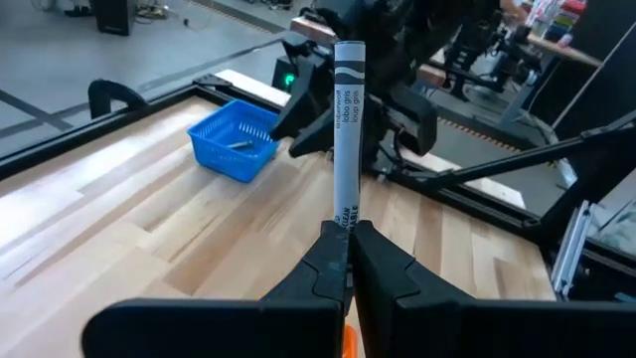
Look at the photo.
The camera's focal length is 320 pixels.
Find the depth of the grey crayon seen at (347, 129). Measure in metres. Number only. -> 0.093
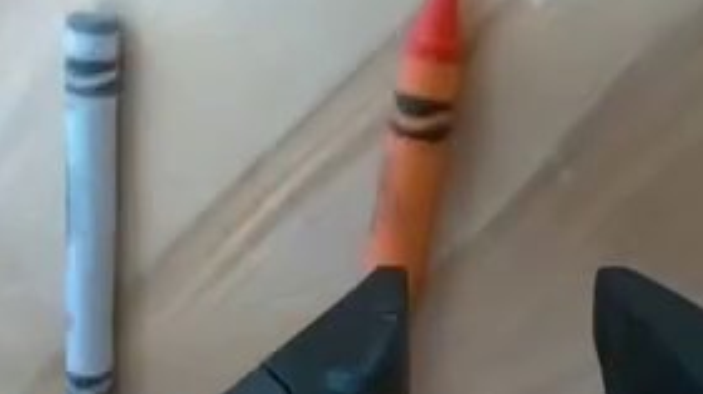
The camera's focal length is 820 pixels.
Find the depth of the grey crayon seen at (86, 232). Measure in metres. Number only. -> 0.152
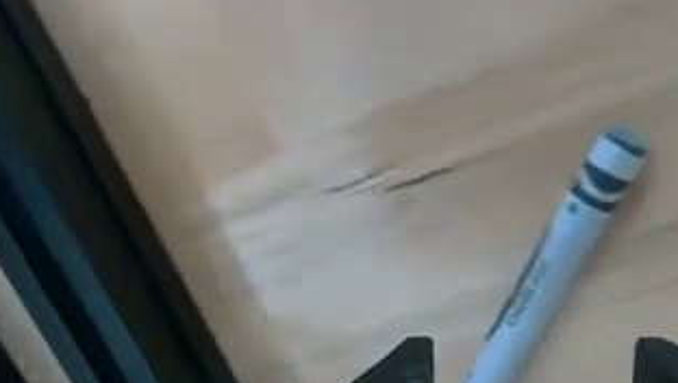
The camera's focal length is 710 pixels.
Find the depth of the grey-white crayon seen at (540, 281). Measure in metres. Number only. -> 0.122
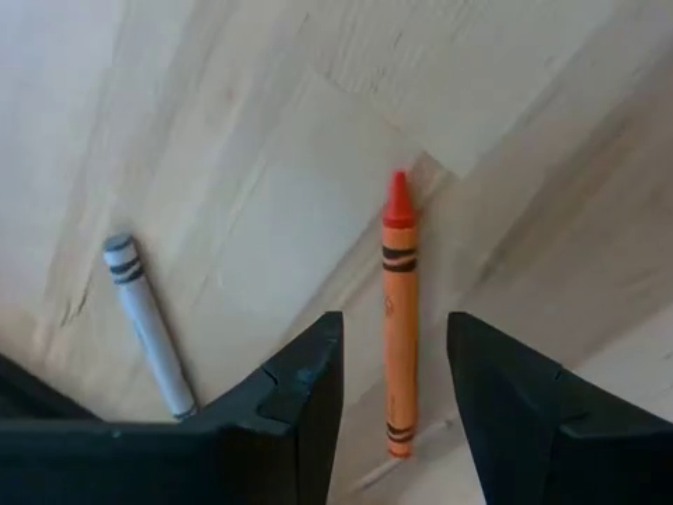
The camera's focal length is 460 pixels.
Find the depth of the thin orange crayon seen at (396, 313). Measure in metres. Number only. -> 0.117
